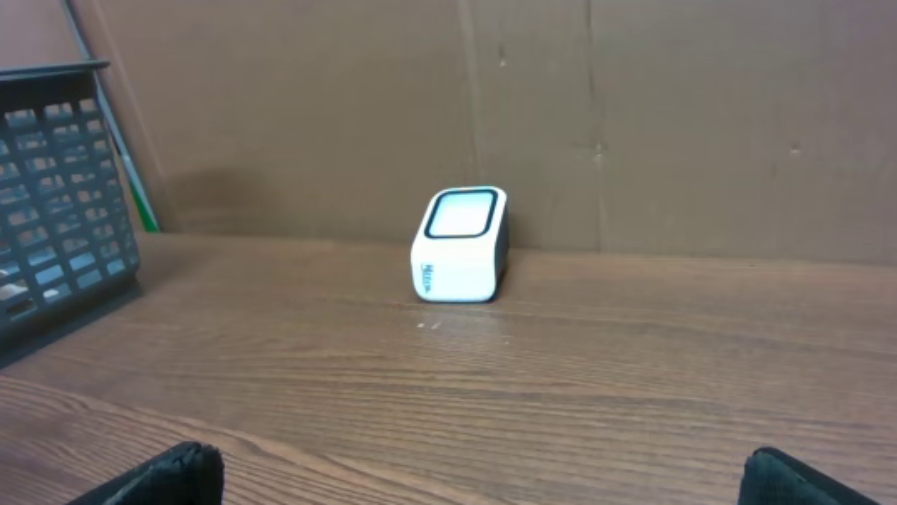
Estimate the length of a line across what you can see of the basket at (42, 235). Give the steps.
Real size ≈ 26.0 cm
Opposite edges: (45, 67), (45, 316)
Apparent size = 316 - 67 = 249 px
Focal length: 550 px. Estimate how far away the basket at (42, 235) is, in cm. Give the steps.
Distance = focal length · real size / apparent size = 550 · 26.0 / 249 = 57.4 cm
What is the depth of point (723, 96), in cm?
52.3
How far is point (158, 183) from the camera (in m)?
0.95
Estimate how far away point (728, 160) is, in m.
0.55
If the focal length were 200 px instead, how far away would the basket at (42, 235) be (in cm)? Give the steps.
Distance = focal length · real size / apparent size = 200 · 26.0 / 249 = 20.9 cm
